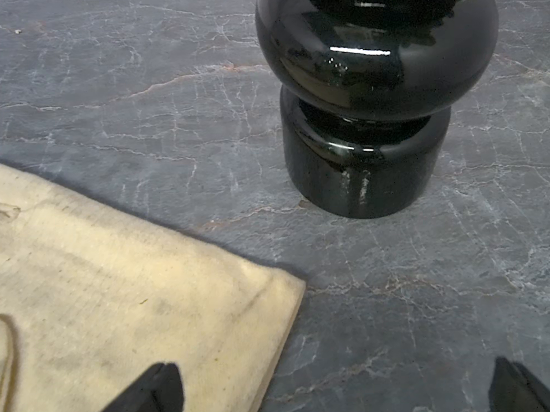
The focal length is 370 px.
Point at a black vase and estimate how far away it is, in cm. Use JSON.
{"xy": [374, 42], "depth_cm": 13.4}
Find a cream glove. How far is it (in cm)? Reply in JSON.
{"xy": [40, 314], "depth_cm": 16.2}
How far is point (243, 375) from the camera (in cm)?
15.1
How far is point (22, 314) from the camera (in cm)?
16.2
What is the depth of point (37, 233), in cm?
18.6
